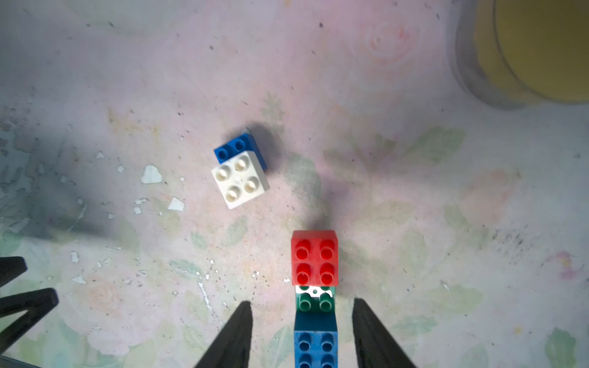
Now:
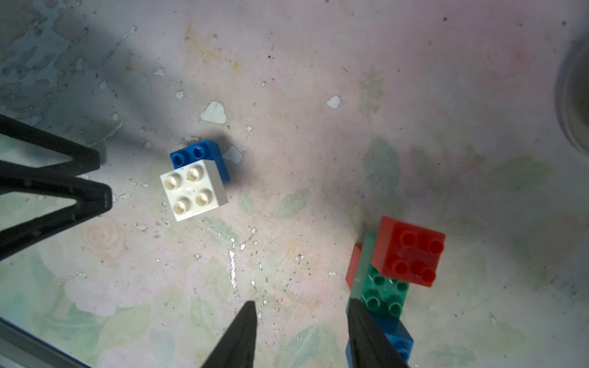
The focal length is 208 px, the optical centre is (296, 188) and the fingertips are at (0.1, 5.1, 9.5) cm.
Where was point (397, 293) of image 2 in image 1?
[325, 292]
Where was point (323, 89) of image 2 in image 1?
[232, 126]
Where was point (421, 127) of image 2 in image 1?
[327, 132]
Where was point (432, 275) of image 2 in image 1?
[330, 277]
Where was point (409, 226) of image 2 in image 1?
[301, 241]
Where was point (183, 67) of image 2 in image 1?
[116, 145]
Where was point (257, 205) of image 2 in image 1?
[208, 239]
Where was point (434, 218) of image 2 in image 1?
[362, 209]
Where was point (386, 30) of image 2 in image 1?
[270, 54]
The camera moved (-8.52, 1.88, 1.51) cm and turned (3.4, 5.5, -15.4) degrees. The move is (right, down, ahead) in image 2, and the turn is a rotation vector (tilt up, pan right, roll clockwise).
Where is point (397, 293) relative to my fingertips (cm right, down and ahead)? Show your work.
Same point in image 1: (325, 292)
Lens distortion: small
With the camera's turn undone = (325, 292) rotated by (-3.4, -5.5, 15.4) degrees = (275, 309)
Disparity in x = 275 - 397 = -122 px
Pixels from centre = 275 - 296 = -21 px
Depth = (focal length · move right - pixels from centre · move ahead) / disparity = (208 · (-8.52) - (-21) · 1.51) / (-122) = (-1772.16 - (-31.71)) / (-122) = -1740.45 / (-122) = 14.3 cm
Right of the camera ≈ 7.0 cm
Down from the camera ≈ 6.7 cm
From the fingertips = (right, down, depth) - fingertips = (7.0, 6.7, 14.3) - (0.1, 5.1, 9.5) = (6.9, 1.6, 4.8) cm
Between the fingers? no
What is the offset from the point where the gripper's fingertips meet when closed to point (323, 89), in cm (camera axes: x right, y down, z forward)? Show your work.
Same point in image 1: (232, 126)
Lens distortion: small
With the camera's turn undone = (232, 126) rotated by (-3.4, -5.5, 15.4) degrees = (229, 120)
Disparity in x = 229 - 323 = -94 px
Pixels from centre = 229 - 296 = -67 px
Depth = (focal length · move right - pixels from centre · move ahead) / disparity = (208 · (-8.52) - (-67) · 1.51) / (-94) = (-1772.16 - (-101.17)) / (-94) = -1670.99 / (-94) = 17.8 cm
Right of the camera ≈ 2.3 cm
Down from the camera ≈ -7.9 cm
From the fingertips = (right, down, depth) - fingertips = (2.3, -7.9, 17.8) - (0.1, 5.1, 9.5) = (2.2, -13.0, 8.3) cm
Between the fingers? no
